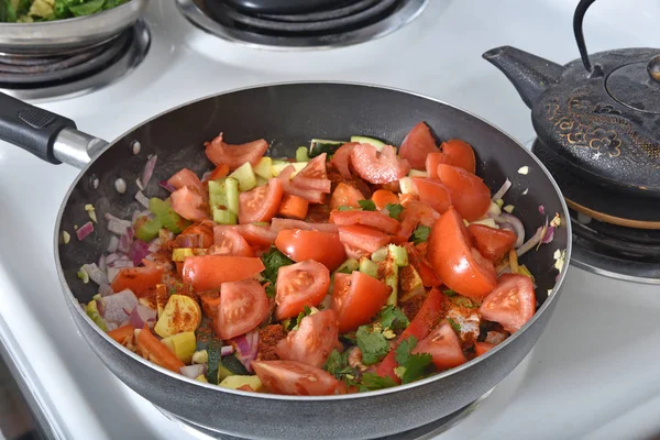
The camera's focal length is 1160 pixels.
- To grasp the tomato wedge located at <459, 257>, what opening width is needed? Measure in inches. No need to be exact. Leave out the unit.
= 1
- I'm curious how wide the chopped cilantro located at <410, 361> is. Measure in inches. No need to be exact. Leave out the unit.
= 1
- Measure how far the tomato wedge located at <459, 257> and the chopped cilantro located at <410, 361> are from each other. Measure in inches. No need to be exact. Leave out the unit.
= 4
